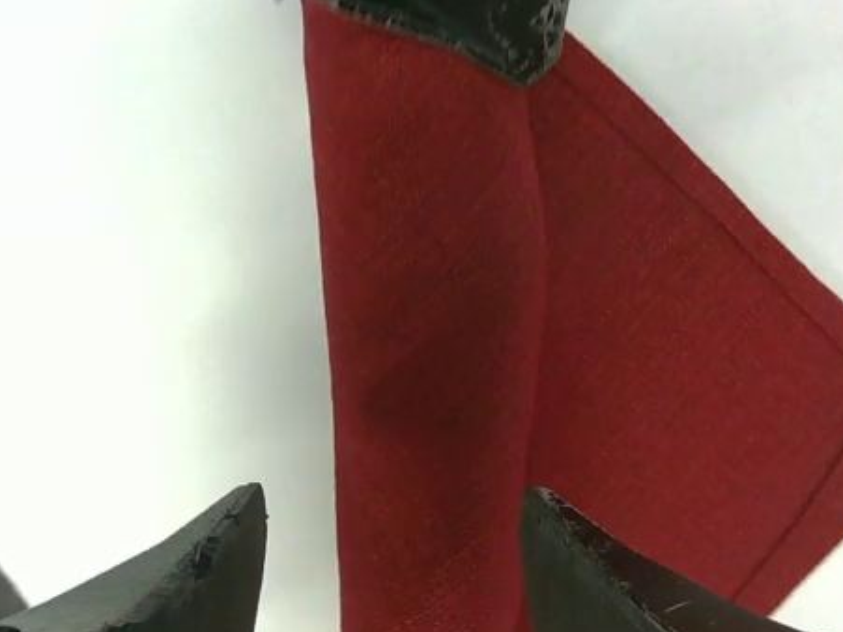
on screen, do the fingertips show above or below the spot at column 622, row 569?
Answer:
above
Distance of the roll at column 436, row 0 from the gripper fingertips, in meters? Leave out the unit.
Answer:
0.105
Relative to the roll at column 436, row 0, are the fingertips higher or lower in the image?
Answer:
lower
